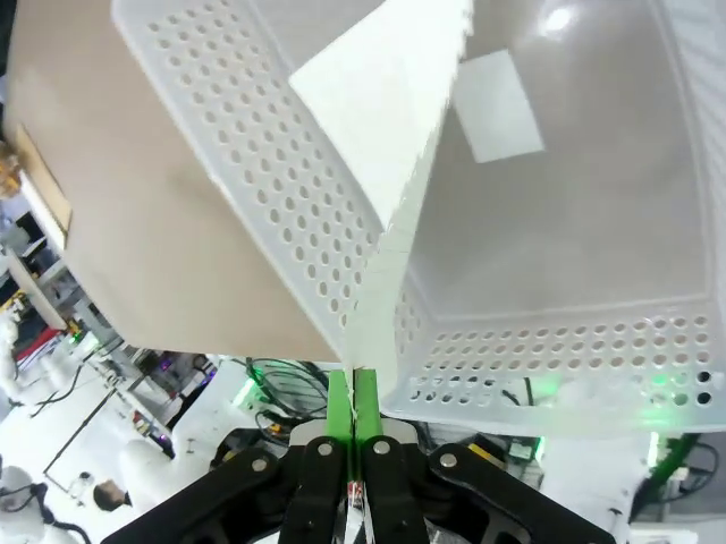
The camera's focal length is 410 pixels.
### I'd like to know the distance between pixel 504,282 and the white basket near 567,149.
The distance is about 9.4 centimetres.

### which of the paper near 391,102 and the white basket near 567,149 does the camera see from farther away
Probably the paper.

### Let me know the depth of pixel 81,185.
It's 47.2 centimetres away.

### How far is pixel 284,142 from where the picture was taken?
Somewhere near 21.1 centimetres.

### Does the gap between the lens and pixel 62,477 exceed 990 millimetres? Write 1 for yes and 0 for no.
1

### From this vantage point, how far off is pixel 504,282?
23.7 centimetres or so.

